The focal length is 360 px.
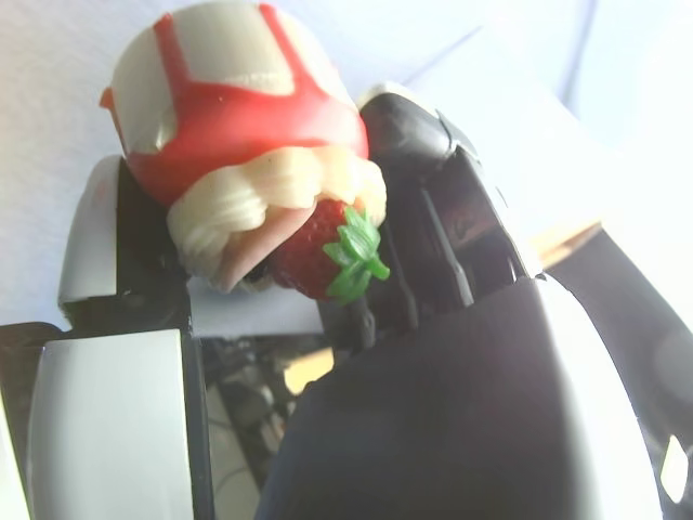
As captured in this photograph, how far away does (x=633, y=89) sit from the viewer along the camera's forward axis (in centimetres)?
34.5

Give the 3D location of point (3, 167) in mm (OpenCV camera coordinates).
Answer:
(-200, -60, 188)

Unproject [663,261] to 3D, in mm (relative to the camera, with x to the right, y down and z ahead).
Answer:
(402, -21, 485)

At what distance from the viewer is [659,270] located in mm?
498

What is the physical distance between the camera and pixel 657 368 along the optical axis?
511 millimetres

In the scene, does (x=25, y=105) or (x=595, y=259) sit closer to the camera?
(x=25, y=105)

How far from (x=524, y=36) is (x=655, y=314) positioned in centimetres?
44.1

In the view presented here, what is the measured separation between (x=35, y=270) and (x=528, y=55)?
45.5 centimetres

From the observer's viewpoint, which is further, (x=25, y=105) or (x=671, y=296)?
(x=671, y=296)

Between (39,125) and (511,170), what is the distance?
273 millimetres

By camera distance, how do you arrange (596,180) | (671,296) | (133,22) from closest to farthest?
(133,22) < (596,180) < (671,296)

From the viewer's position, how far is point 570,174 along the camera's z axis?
0.23 metres

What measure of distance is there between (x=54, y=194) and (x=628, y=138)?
1.735 ft

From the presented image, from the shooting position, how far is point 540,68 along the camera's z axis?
35.8 cm

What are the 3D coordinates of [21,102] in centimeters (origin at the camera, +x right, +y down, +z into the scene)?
(-16.8, -8.4, 16.6)

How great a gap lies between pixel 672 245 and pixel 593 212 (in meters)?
0.35

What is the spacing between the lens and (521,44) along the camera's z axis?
0.31 metres

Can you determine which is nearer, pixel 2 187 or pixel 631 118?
pixel 2 187

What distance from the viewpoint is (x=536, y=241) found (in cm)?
22.8

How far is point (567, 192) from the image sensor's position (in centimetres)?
22.7

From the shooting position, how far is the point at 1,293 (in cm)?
26.7

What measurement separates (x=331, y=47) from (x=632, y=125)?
0.34m

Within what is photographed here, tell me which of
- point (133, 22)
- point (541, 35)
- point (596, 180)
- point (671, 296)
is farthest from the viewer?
point (671, 296)
